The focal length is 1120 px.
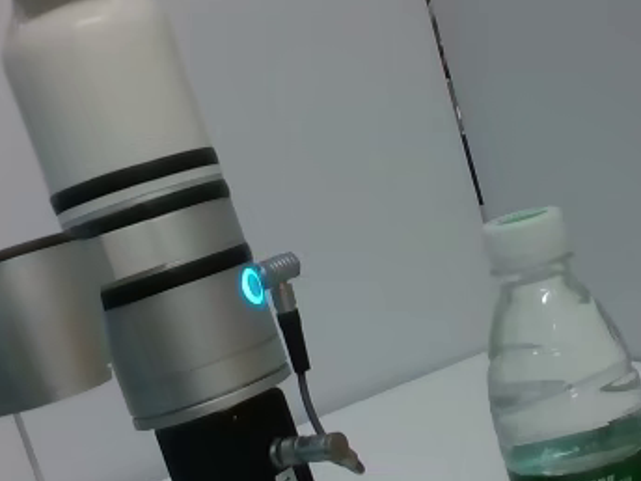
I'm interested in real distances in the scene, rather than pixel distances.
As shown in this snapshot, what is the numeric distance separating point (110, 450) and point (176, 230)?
52.5 centimetres

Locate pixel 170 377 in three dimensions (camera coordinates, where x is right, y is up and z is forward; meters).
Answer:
(-0.048, -0.044, 0.363)

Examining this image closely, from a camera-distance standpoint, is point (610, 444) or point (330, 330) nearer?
point (610, 444)

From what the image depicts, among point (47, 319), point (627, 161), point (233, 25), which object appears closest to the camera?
point (47, 319)

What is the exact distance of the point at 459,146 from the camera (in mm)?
935

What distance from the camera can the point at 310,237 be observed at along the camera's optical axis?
0.894 m

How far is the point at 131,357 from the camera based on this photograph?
36.7cm

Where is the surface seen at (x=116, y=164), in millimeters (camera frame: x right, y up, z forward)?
(-64, 24, 362)

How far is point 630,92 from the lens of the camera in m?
0.720

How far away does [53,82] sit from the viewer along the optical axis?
0.365 meters

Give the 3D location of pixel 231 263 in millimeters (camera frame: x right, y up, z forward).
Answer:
(-29, -8, 374)

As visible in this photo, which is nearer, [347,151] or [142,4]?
[142,4]

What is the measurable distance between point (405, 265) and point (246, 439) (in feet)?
1.861

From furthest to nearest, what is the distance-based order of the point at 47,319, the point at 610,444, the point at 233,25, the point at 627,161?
the point at 233,25, the point at 627,161, the point at 610,444, the point at 47,319

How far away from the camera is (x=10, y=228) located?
0.822 metres

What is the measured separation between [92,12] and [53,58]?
0.064 ft

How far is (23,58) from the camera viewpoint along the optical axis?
368 mm

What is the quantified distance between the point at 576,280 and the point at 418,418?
0.403 meters

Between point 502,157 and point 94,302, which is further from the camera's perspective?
point 502,157

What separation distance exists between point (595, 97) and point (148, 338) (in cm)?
47.8

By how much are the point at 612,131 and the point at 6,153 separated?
16.61 inches

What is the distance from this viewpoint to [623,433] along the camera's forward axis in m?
0.418

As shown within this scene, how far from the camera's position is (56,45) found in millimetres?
364
